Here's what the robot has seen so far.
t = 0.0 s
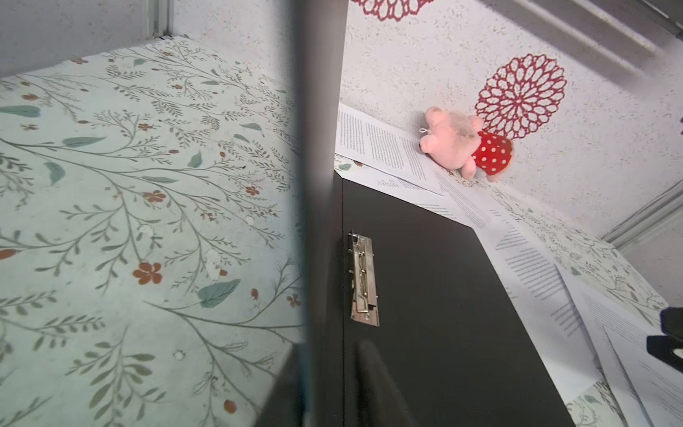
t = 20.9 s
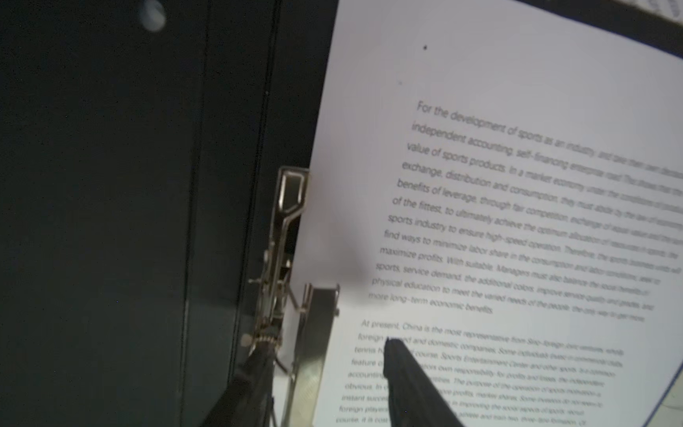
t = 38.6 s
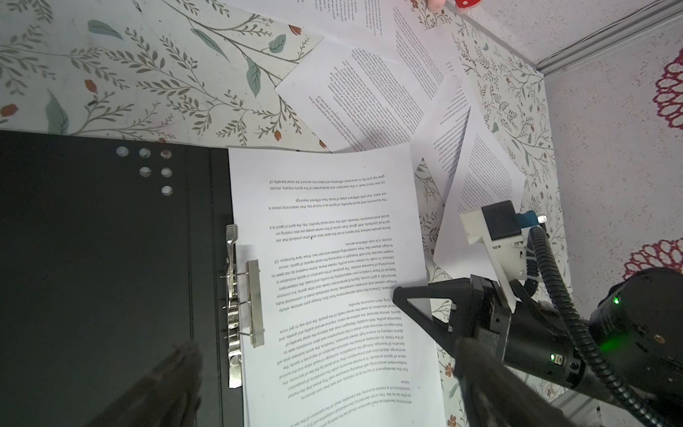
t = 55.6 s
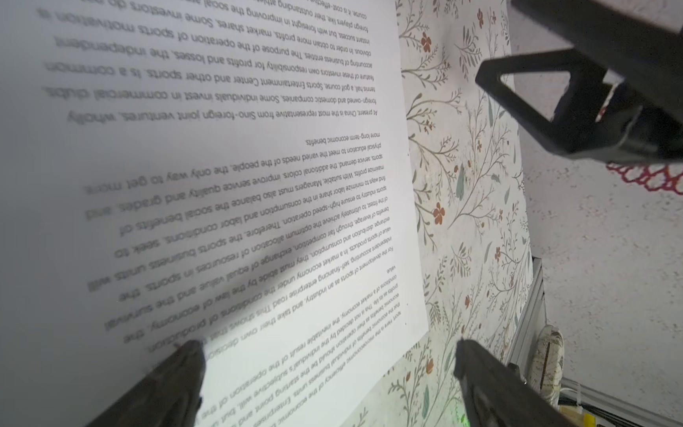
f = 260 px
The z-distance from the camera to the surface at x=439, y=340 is 232 millimeters.
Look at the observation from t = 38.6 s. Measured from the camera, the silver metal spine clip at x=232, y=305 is 238 millimeters away.
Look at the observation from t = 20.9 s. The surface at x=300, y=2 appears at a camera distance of 80 millimeters.
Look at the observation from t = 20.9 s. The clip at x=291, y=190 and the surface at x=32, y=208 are 89 millimeters apart.
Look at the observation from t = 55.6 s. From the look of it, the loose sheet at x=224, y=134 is 100 millimeters from the camera.
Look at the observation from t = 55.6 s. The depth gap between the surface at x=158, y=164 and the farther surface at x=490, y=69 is 101 millimeters.
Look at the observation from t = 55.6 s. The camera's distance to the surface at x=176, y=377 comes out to 77 millimeters.
